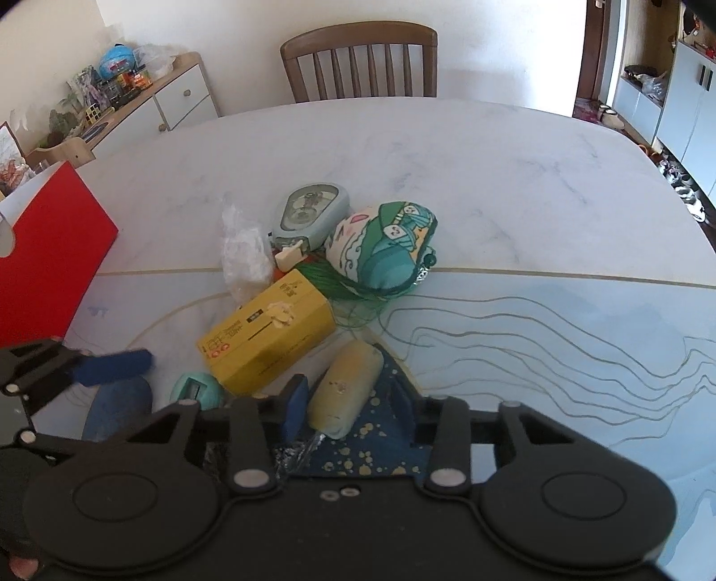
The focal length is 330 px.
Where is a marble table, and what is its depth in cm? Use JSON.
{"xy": [492, 179], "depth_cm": 25.7}
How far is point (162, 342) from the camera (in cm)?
21.0
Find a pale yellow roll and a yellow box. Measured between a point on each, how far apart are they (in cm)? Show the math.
Pale yellow roll: pixel (347, 388), depth ≈ 15.9 cm
Yellow box: pixel (269, 338), depth ≈ 16.3 cm
Difference in the image plane ≈ 4.6 cm
Depth difference = 16.3 − 15.9 = 0.4 cm
Total distance = √(difference in the image plane² + depth difference²) = √(4.6² + 0.4²) = 4.6 cm
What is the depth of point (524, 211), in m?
0.23
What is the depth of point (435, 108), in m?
0.34
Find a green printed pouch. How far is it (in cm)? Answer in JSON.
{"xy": [385, 250], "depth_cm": 16.8}
